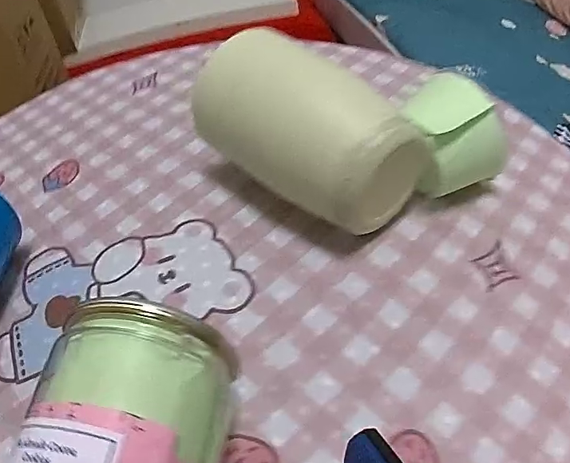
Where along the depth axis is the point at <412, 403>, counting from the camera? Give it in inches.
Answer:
Around 7.4 in.
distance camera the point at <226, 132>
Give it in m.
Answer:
Approximately 0.247 m.
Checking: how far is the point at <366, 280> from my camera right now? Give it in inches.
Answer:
Maybe 9.2 in.
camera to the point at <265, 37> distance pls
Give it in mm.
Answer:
Looks like 247 mm.
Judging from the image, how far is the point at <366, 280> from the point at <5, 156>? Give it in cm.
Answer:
It's about 29.0 cm.
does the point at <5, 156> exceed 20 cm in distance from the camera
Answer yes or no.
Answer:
Yes
